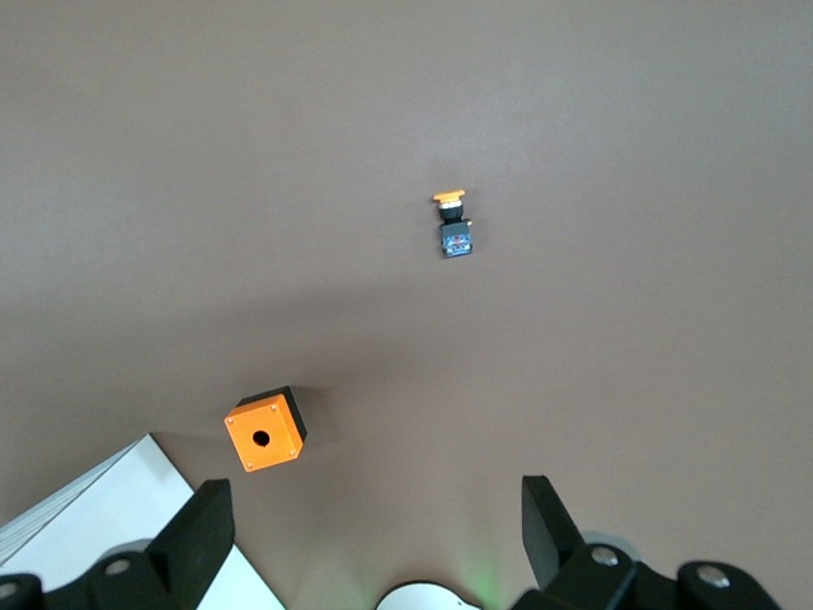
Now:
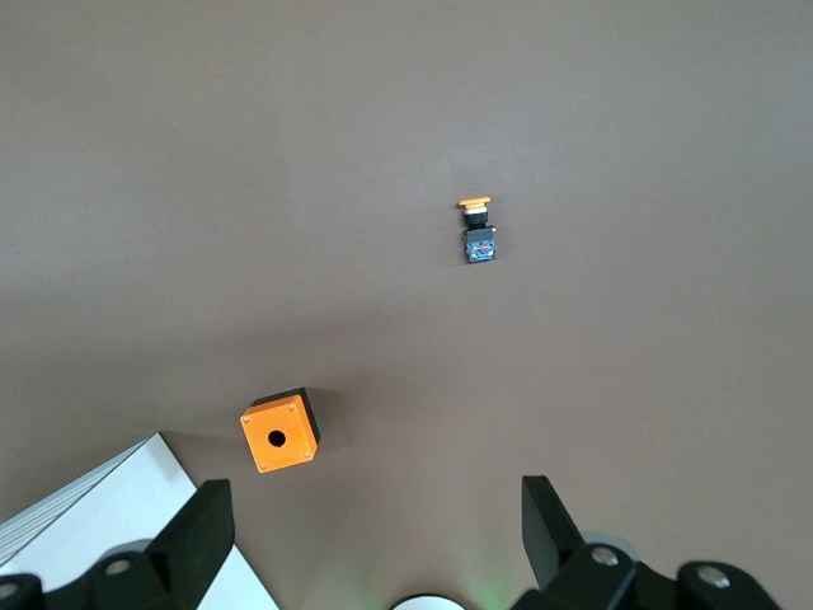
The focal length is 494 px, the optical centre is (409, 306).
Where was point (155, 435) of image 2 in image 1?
[146, 437]
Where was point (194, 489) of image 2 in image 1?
[191, 489]
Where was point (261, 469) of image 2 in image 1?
[247, 468]
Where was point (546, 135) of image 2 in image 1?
[521, 123]
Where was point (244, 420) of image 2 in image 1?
[228, 421]
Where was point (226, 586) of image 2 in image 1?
[226, 583]
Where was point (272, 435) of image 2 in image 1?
[256, 435]
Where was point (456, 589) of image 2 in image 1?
[448, 576]
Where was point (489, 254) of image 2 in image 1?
[466, 248]
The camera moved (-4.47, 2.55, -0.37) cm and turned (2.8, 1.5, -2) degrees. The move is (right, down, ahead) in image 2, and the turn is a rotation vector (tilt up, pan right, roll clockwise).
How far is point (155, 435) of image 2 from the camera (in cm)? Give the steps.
Match in image 1: (146, 437)
Lens distortion: small
With the camera's turn undone = (146, 437) rotated by (-2.8, -1.5, 2) degrees = (120, 456)
Shift in x = 120 - 155 = -35 px
Pixels from centre = 120 - 409 = -289 px
Depth = (focal length × move right - pixels from centre × move ahead) / shift = (494 × (-4.47) - (-289) × (-0.37)) / (-35) = (-2208.18 - 106.93) / (-35) = -2315.11 / (-35) = 66.1 cm
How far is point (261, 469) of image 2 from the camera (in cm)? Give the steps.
Match in image 1: (247, 468)
Lens distortion: small
With the camera's turn undone = (247, 468) rotated by (-2.8, -1.5, 2) degrees = (223, 491)
Shift in x = 223 - 261 = -38 px
Pixels from centre = 223 - 409 = -186 px
Depth = (focal length × move right - pixels from centre × move ahead) / shift = (494 × (-4.47) - (-186) × (-0.37)) / (-38) = (-2208.18 - 68.82) / (-38) = -2277 / (-38) = 59.9 cm
